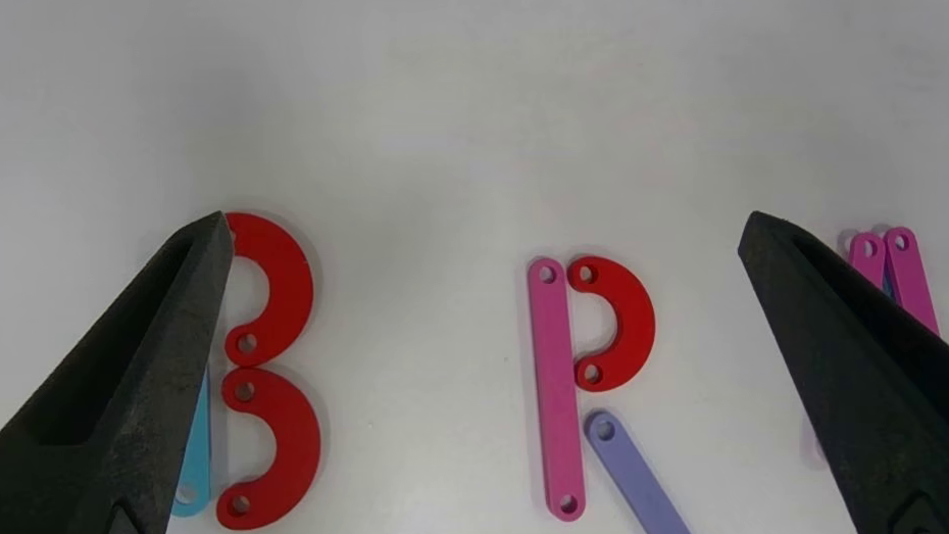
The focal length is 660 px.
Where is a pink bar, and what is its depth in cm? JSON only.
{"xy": [549, 296], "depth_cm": 33.4}
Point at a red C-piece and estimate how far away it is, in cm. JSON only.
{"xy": [603, 279], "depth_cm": 34.3}
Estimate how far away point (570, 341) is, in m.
0.340
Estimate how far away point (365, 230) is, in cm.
32.9
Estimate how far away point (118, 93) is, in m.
0.317
